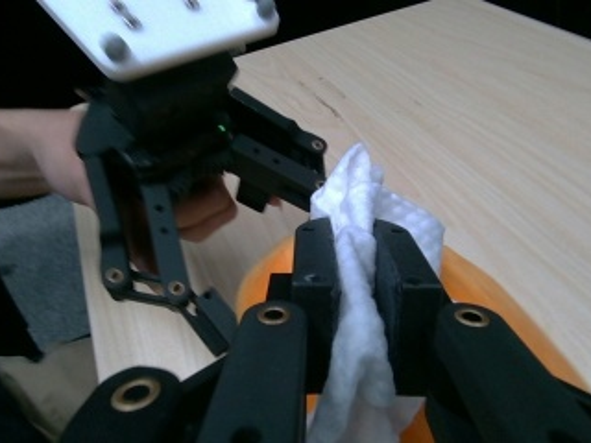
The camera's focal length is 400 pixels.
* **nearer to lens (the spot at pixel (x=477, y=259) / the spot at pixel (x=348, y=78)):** The spot at pixel (x=477, y=259).
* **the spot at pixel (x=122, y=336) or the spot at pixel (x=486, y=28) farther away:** The spot at pixel (x=486, y=28).
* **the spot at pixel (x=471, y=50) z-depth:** 0.482m.
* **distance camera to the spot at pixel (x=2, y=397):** 0.298m.
